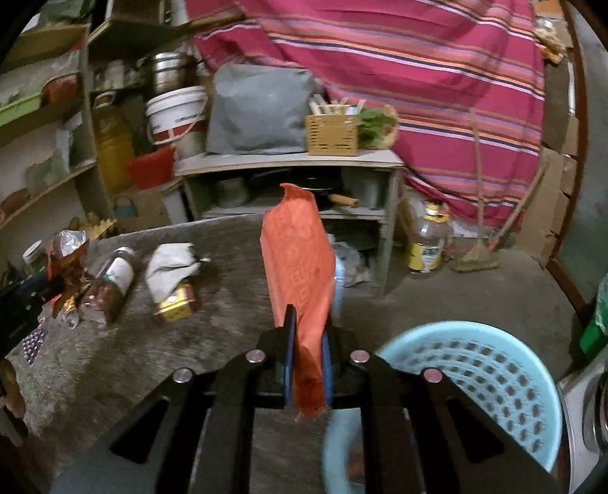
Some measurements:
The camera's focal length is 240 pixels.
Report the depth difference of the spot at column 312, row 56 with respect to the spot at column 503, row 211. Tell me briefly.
-20.9 cm, approximately.
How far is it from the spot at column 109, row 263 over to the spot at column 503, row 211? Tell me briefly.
About 163.5 cm apart.
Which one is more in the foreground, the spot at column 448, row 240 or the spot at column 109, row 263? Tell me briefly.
The spot at column 109, row 263 is in front.
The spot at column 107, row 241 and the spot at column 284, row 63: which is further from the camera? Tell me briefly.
The spot at column 284, row 63, I'd say.
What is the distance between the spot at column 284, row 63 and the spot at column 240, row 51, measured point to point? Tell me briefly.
That's roughly 22.8 cm.
